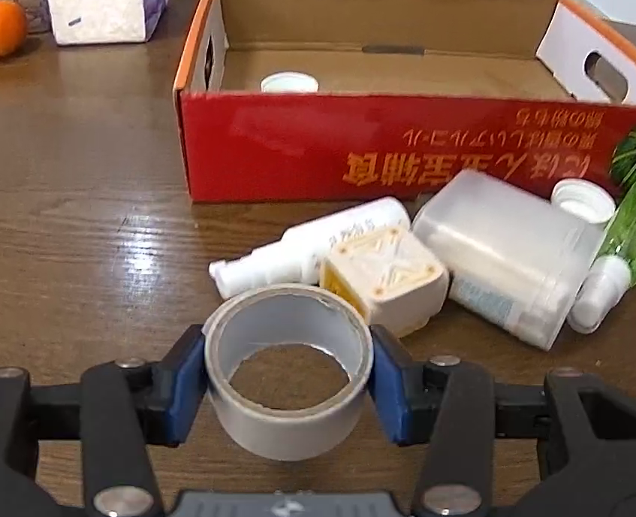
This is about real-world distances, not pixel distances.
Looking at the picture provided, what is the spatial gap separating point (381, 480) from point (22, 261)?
0.21m

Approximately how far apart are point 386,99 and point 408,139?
29mm

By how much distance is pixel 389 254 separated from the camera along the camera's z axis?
0.24 meters

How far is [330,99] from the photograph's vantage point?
27.1 centimetres

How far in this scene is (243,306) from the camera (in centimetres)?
14.7

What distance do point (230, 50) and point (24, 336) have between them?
32.8cm

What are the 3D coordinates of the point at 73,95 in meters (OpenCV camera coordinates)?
(-0.199, -0.130, 0.411)

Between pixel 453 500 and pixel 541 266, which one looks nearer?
pixel 453 500

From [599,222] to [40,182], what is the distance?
342 millimetres

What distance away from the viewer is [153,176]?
333mm

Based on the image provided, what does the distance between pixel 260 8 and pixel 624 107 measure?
0.31 metres

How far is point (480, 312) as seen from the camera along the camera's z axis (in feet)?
0.83

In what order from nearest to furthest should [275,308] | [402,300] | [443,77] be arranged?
[275,308] < [402,300] < [443,77]

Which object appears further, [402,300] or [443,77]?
[443,77]

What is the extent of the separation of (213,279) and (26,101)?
265 millimetres

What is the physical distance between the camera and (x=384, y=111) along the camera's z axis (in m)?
0.28

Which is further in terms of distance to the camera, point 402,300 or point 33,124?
point 33,124

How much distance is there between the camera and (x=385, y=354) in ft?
0.41

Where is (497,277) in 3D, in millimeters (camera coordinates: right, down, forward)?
(79, 9, 239)

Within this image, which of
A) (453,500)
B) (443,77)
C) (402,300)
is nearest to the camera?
(453,500)

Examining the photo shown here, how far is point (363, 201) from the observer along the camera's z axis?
1.057 ft

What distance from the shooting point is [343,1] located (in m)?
0.45

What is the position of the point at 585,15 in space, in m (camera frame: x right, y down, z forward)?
(0.239, -0.206, 0.419)
